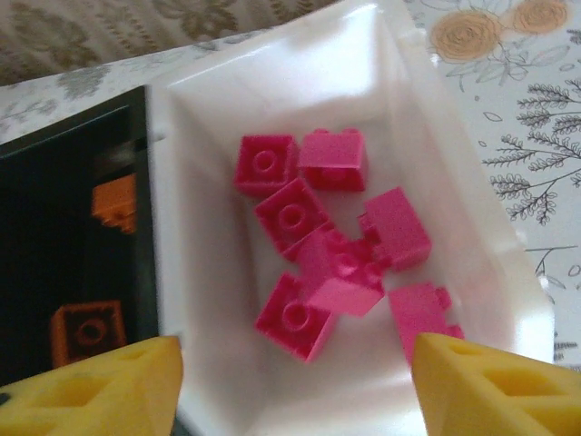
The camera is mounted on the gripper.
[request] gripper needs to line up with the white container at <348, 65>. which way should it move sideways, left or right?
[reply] Right.
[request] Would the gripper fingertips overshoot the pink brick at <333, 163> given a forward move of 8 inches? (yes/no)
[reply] Yes.
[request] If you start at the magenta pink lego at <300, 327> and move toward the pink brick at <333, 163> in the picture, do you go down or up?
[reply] Up.
